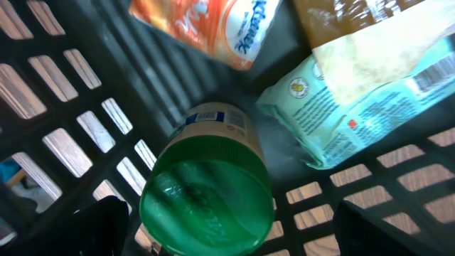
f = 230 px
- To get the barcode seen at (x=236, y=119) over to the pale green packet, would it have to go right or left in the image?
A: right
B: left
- A
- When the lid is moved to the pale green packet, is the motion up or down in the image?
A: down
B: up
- B
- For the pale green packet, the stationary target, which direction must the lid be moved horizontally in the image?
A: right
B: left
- A
